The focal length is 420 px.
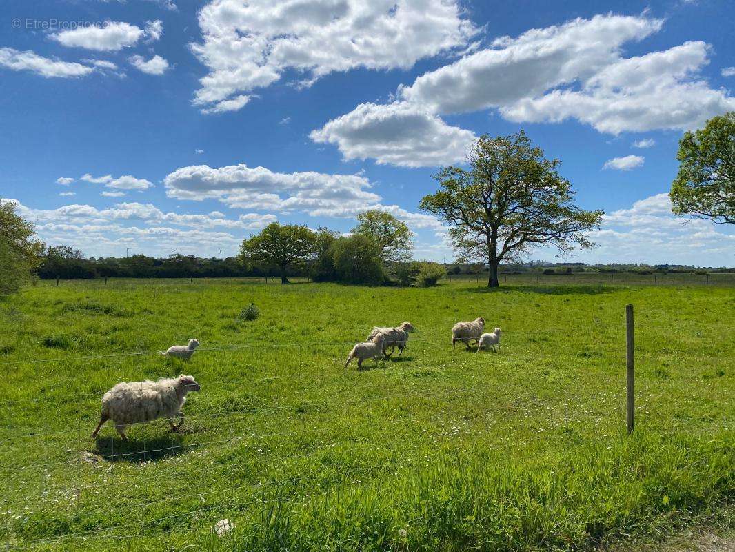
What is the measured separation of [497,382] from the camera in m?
11.5

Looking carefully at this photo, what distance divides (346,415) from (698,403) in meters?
7.95

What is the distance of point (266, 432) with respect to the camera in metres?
8.02

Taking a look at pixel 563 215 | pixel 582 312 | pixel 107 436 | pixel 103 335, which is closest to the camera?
pixel 107 436

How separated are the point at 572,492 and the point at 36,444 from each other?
8.69 meters

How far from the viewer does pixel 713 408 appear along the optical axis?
358 inches

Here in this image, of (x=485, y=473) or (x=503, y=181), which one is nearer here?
(x=485, y=473)

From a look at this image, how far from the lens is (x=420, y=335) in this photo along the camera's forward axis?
64.8 ft

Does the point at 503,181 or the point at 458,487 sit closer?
the point at 458,487

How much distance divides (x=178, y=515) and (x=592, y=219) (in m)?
46.5

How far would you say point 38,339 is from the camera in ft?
48.0

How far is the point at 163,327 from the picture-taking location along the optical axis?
18.1 m

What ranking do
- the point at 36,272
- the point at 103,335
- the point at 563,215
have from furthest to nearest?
the point at 36,272 > the point at 563,215 > the point at 103,335

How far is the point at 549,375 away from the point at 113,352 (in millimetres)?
14316

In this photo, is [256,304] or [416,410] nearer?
[416,410]

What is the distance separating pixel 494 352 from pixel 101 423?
12427 mm

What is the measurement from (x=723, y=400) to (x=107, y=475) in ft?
41.3

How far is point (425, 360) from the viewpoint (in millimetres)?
14594

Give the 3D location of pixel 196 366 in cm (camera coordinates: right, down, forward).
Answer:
(-519, 274, 1275)

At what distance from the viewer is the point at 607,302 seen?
3028 centimetres

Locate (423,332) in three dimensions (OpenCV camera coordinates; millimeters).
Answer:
(2779, 2779, 20719)

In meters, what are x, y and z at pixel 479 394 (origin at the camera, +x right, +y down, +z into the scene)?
(2.79, 2.95, 10.45)

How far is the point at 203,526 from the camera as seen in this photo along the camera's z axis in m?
4.59
